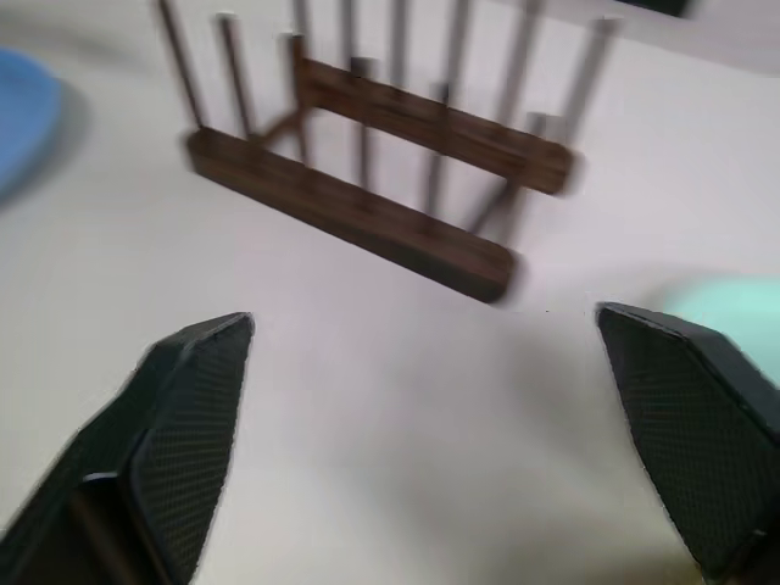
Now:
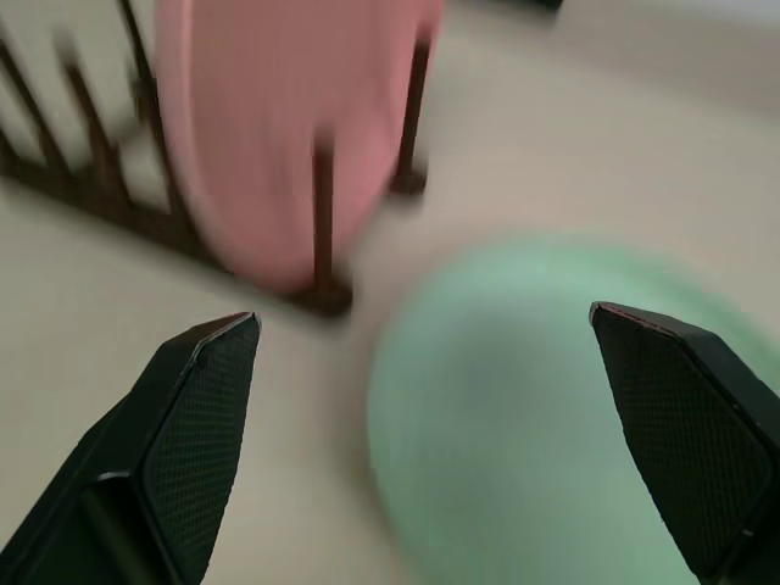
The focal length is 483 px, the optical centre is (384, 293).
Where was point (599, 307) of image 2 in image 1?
on the gripper
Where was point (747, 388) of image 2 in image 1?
on the gripper
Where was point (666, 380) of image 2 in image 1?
on the gripper
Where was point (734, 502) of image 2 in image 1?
on the gripper
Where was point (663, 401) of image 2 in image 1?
on the gripper
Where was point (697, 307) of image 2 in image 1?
out of view
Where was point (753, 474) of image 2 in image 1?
on the gripper
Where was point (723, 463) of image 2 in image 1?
on the gripper
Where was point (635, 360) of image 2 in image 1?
on the gripper
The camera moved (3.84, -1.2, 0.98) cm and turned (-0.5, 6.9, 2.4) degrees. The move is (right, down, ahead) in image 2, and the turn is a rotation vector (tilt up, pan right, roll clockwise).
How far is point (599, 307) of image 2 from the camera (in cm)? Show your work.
In image 1: it moves with the camera, so can't triangulate
Depth ≈ 10.2 cm
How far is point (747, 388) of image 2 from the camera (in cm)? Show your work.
In image 1: it moves with the camera, so can't triangulate
Depth ≈ 6.5 cm
